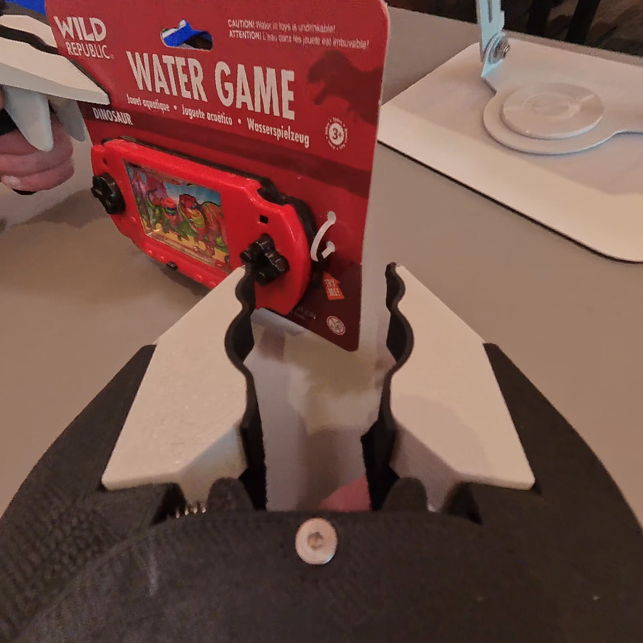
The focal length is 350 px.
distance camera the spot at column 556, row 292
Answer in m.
0.184 m
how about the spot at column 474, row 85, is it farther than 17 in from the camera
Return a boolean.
false
